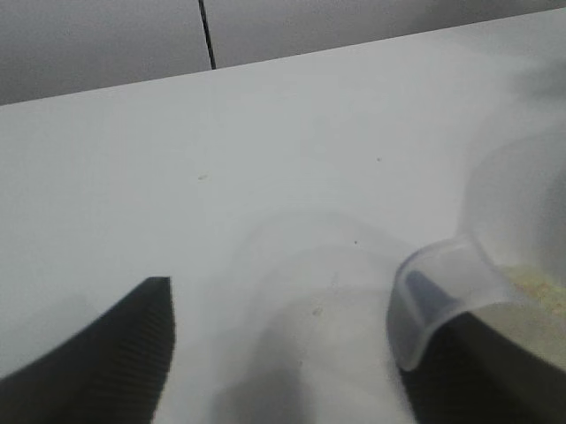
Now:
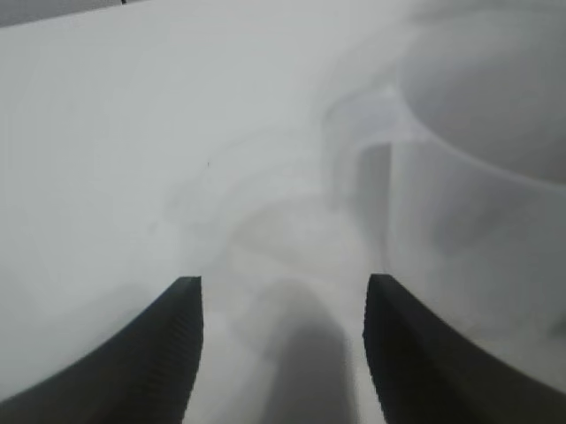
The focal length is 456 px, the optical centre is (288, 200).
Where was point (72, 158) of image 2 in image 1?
[209, 220]
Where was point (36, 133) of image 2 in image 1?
[167, 193]
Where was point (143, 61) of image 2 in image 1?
[258, 123]
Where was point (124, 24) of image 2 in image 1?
[230, 84]
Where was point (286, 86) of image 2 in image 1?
[410, 155]
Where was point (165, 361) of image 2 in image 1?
on the gripper
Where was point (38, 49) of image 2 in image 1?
[149, 105]
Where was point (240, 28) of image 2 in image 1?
[348, 94]
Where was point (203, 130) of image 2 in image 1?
[337, 197]
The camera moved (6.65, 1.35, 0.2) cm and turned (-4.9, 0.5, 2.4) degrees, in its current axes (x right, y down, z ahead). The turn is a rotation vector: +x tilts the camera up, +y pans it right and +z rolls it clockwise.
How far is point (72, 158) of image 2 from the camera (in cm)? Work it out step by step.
In image 1: (209, 220)
Lens distortion: small
Corrected for the turn = (209, 220) rotated by (4.9, -0.5, -2.4) degrees = (205, 184)
Shift in x = 205 - 72 = 133 px
Pixels from centre = 205 - 288 = -83 px
Depth = (focal length * move right - pixels from centre * move ahead) / shift = (456 * 6.65 - (-83) * 0.2) / 133 = (3032.4 - (-16.6)) / 133 = 3049 / 133 = 22.9 cm
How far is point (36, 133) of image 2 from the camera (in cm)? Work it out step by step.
In image 1: (167, 193)
Lens distortion: small
Corrected for the turn = (167, 193) rotated by (4.9, -0.5, -2.4) degrees = (161, 159)
Shift in x = 161 - 36 = 125 px
Pixels from centre = 161 - 288 = -127 px
Depth = (focal length * move right - pixels from centre * move ahead) / shift = (456 * 6.65 - (-127) * 0.2) / 125 = (3032.4 - (-25.4)) / 125 = 3057.8 / 125 = 24.5 cm
